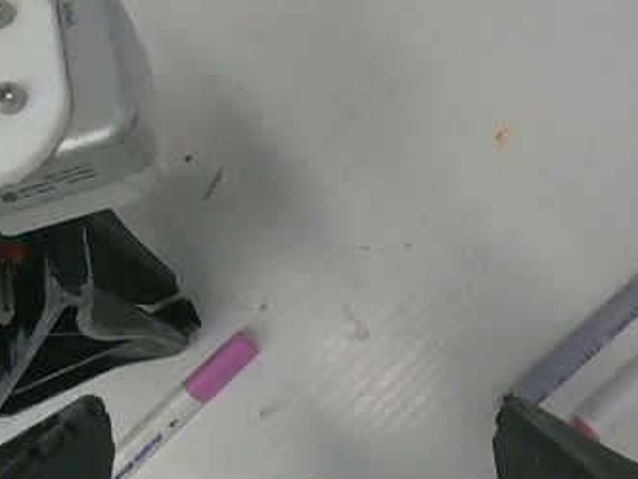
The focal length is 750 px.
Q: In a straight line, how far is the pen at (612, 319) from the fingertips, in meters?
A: approx. 0.172 m
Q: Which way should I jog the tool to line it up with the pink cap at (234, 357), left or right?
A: left
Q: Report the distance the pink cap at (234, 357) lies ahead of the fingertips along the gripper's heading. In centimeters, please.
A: approx. 9.8 cm
